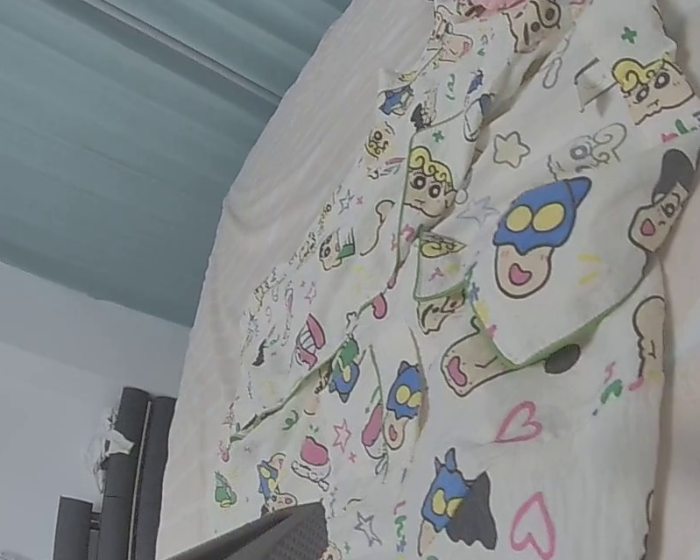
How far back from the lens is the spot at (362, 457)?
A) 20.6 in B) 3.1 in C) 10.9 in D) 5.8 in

C

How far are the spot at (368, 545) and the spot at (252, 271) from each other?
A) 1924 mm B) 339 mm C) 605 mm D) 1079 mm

C

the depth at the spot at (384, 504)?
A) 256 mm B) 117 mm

A

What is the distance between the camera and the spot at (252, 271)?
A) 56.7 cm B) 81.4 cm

B

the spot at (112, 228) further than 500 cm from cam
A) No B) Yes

A

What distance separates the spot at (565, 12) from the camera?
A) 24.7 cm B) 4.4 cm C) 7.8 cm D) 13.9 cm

A

